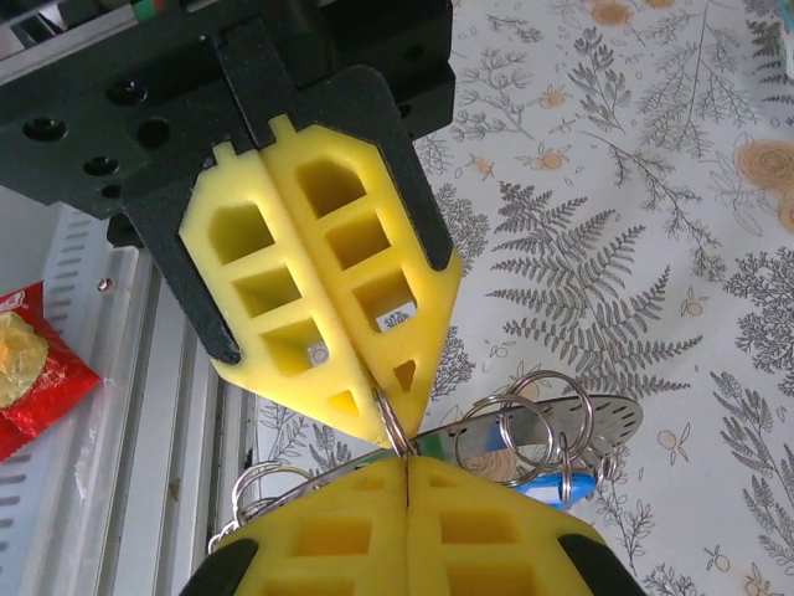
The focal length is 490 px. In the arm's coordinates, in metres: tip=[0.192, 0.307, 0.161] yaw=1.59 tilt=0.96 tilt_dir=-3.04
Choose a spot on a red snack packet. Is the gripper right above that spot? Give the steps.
Red snack packet: pixel (31, 366)
Spot straight below the gripper: (439, 532)
Gap right in the image ≈ -0.217 m
Gap up in the image ≈ 0.084 m
Image right, in the arm's axes = (cos(yaw), sin(yaw)) = (cos(1.59), sin(1.59)) = (-0.019, 1.000)
Image up, in the arm's axes = (-sin(yaw), cos(yaw)) = (-1.000, -0.019)
Move = gap right × image right + gap up × image up = -0.217 × (-0.019, 1.000) + 0.084 × (-1.000, -0.019) = (-0.080, -0.219) m
Goal = tip + move = (0.192, 0.307) + (-0.080, -0.219) = (0.112, 0.088) m
Distance to move = √((-0.080)² + (-0.219)²) = 0.233 m
Lined up (within 0.02 m)? 0.233 ≥ 0.02, so no
